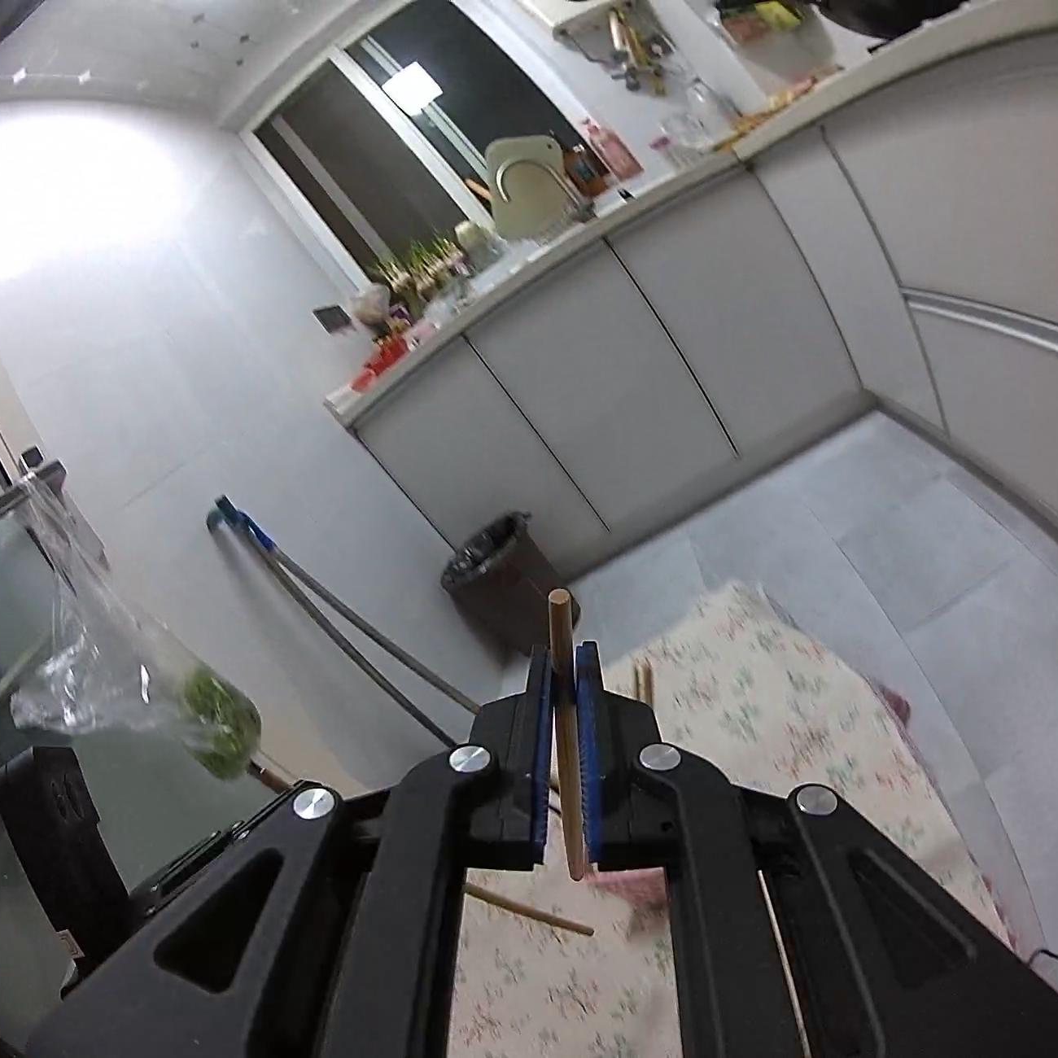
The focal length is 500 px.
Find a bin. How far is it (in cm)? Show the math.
Location: (499, 578)
Endpoints: (474, 617), (548, 560)
Size in the image = √((548 - 474)² + (617 - 560)²) = 93 px
Physical size ≈ 23.1 cm
Depth = focal length · physical size / size in the image = 500 · 23.1 / 93 = 124.2 cm
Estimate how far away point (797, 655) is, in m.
0.496
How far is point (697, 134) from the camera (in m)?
1.105
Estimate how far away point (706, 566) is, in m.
1.149
